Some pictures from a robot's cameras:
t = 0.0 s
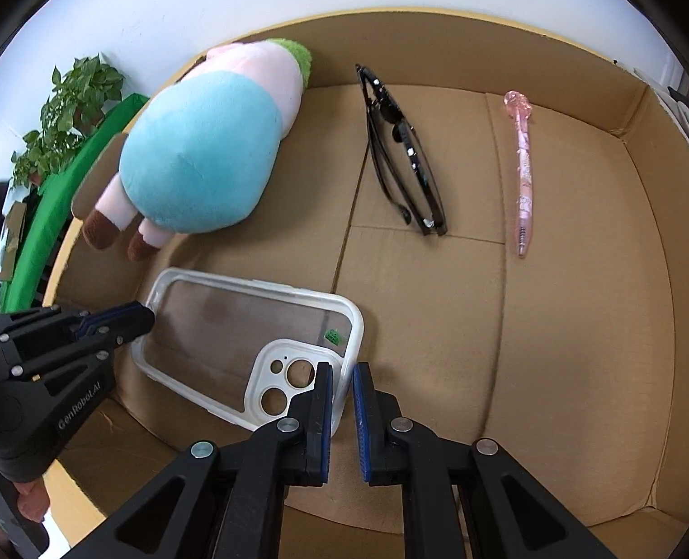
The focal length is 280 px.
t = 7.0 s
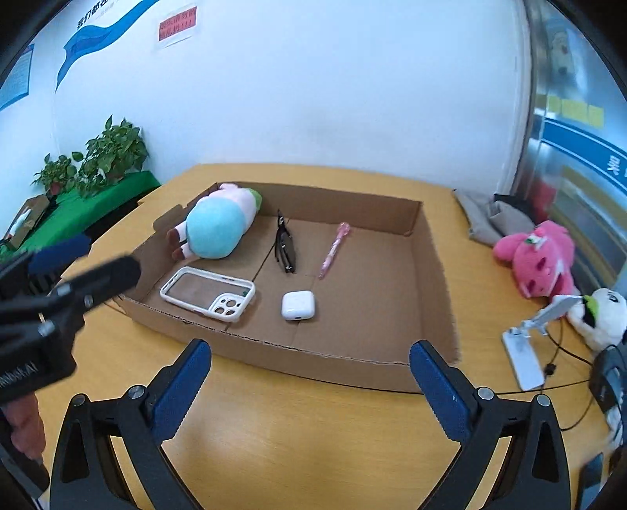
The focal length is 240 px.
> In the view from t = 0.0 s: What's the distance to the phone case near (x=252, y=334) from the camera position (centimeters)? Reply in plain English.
Estimated at 15.0 cm.
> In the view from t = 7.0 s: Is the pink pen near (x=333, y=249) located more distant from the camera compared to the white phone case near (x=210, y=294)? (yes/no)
Yes
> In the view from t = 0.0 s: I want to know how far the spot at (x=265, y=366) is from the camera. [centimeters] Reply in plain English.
13.7 cm.
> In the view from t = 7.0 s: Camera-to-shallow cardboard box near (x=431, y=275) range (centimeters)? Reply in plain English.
The camera is 30.9 cm from the shallow cardboard box near (x=431, y=275).
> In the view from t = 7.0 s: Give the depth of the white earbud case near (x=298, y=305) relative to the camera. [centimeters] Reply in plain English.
Estimated at 30.8 cm.
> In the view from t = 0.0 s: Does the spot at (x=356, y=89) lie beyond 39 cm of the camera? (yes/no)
No
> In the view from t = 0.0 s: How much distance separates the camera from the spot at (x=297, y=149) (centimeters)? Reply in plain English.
It's about 19.8 cm away.
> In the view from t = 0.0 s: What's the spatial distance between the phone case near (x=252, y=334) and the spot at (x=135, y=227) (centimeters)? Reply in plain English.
~14.2 cm
